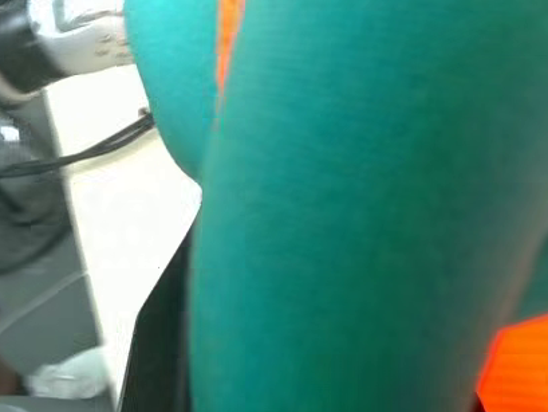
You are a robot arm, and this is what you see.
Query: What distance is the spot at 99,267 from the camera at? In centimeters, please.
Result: The spot at 99,267 sits about 30.3 cm away.
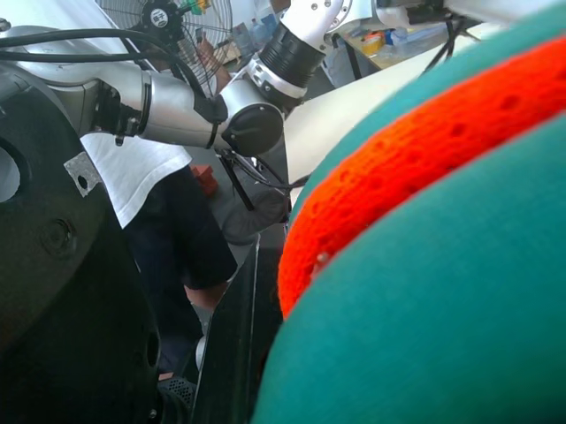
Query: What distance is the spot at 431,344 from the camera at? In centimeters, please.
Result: The spot at 431,344 sits about 4.9 cm away.
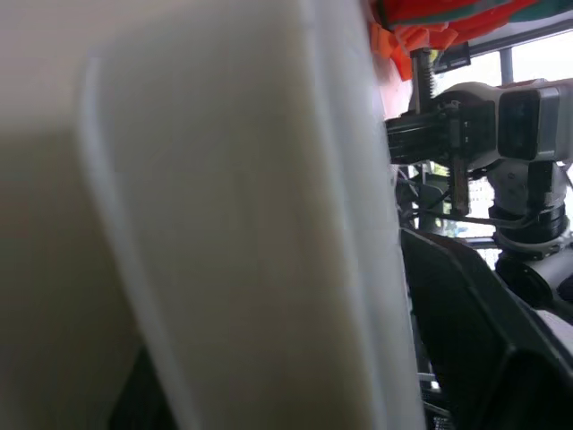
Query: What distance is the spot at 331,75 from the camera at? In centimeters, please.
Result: The spot at 331,75 sits about 5.9 cm away.
